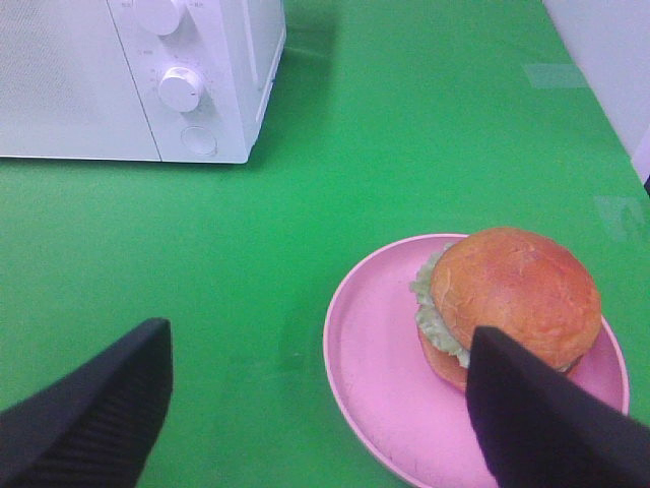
The direct distance between the pink plate at (376, 345) and the spot at pixel (251, 206) works out to 8 in.
Ranking the burger at (513, 295) and the pink plate at (376, 345) by depth, the farther comes out as the pink plate.
Looking through the camera, the spot at pixel (100, 174) is about 21 in away.
The spot at pixel (3, 324) lies at roughly 17 in from the camera.
The picture puts the spot at pixel (328, 377) at a depth of 14 in.
The depth at the spot at pixel (437, 173) is 21 in.
Looking at the spot at pixel (495, 385) and the spot at pixel (251, 206), what sits nearer the lens is the spot at pixel (495, 385).
The camera sees the spot at pixel (341, 196) at a depth of 20 in.
